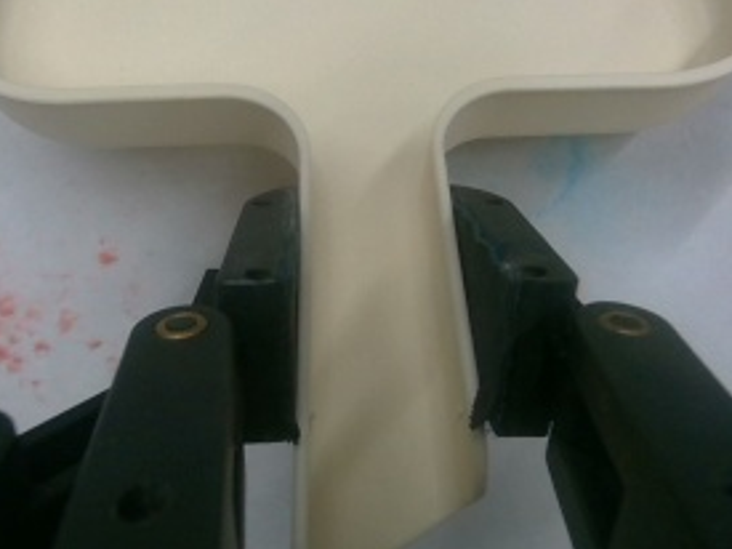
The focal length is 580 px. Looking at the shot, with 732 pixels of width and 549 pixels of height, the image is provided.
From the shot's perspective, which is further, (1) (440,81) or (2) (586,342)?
(1) (440,81)

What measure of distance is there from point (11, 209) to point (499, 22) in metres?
0.13

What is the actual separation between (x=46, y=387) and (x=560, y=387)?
0.11 m

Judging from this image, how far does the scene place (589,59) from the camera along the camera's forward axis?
5.33 inches

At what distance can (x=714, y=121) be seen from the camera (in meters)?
0.14

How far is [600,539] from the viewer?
66 mm

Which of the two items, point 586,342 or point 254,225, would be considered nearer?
point 586,342

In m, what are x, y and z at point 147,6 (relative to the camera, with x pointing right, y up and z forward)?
(-0.054, 0.066, 0.139)

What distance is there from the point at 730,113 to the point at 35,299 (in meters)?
0.17

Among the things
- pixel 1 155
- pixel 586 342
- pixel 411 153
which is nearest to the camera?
pixel 586 342

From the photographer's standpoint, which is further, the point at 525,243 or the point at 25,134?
the point at 25,134

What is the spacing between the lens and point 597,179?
0.14 meters

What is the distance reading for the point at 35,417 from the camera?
129 mm

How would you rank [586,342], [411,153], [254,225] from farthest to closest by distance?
[411,153], [254,225], [586,342]

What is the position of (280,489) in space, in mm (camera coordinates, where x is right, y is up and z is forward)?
(-18, -45, 121)

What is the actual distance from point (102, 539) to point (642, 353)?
0.193ft

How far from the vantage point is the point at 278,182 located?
0.454ft

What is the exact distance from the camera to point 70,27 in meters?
0.14

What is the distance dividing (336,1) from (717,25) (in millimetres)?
88

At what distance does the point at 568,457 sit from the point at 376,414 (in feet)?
0.11

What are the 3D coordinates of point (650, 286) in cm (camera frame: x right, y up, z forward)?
(6.5, -0.3, 13.5)

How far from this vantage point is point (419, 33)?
13.7 centimetres

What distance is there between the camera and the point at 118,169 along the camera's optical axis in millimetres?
142
